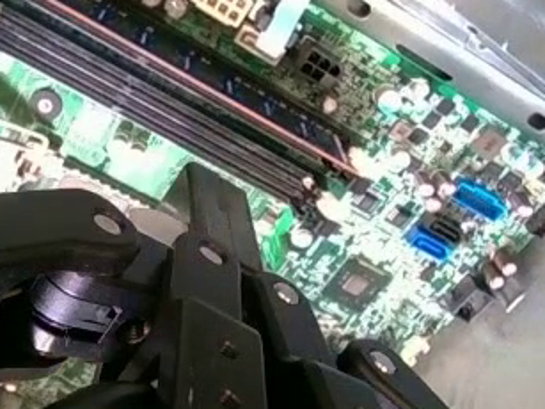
The estimated depth of pixel <75, 88> from the camera is 24.5 cm.
Comparing how far pixel <75, 402> and pixel <251, 72> are from the camera, the farther is pixel <251, 72>.
Of pixel <183, 11> and pixel <189, 244>, the more remote from the camera is pixel <183, 11>.
